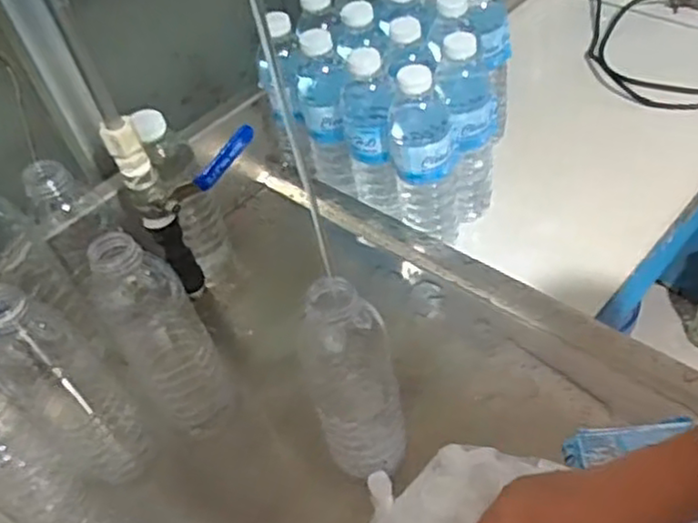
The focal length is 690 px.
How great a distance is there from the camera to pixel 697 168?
2.591 ft

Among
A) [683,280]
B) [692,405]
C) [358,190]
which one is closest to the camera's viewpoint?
[692,405]

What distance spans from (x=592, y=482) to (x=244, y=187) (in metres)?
0.53

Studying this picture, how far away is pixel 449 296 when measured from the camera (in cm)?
65.9

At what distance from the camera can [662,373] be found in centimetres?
55.4

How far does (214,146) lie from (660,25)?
65.6 centimetres

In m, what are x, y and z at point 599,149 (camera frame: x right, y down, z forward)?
(0.305, -0.136, 0.832)

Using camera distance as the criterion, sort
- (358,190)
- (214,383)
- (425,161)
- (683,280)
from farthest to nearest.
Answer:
(683,280)
(358,190)
(425,161)
(214,383)

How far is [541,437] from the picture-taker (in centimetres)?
54.6

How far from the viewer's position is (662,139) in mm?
828

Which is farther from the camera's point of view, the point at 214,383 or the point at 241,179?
the point at 241,179

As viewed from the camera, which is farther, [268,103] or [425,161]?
[268,103]

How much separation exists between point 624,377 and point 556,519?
8.72 inches

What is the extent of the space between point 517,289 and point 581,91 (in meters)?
0.39

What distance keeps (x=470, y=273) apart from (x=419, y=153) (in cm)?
12.5

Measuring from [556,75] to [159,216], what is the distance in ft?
1.89

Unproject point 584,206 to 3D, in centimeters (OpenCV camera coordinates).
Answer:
(27.1, -6.2, 77.9)

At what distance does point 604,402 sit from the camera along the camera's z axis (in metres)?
0.55

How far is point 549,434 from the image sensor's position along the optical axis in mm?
545

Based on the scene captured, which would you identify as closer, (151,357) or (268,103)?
(151,357)

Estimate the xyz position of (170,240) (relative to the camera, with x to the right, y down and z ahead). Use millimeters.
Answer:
(-160, -17, 654)

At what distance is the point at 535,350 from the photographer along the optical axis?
60.2 cm

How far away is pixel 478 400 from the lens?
57.8 cm
